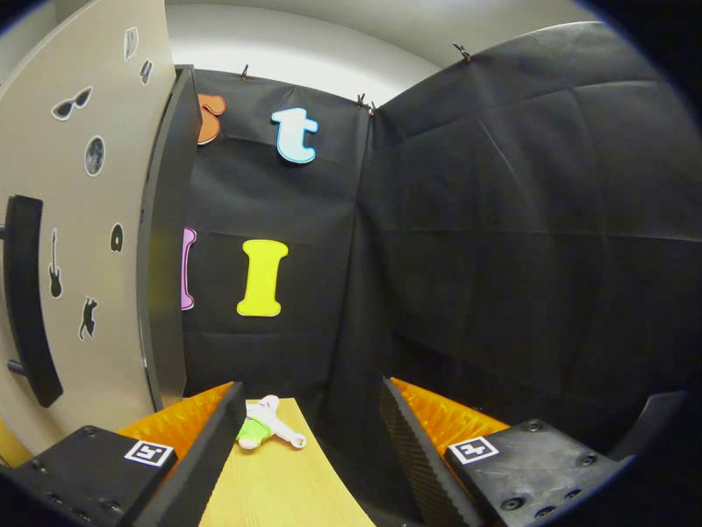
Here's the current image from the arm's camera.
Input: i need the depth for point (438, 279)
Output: 76.9 centimeters
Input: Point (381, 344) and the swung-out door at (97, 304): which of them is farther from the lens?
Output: Point (381, 344)
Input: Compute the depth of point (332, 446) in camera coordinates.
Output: 114.7 centimeters
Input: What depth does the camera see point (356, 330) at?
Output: 111.2 centimeters
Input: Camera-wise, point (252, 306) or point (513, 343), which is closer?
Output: Point (513, 343)
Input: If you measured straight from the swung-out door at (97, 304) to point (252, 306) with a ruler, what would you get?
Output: 80.7 centimeters
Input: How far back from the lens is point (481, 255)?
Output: 64.8 centimeters
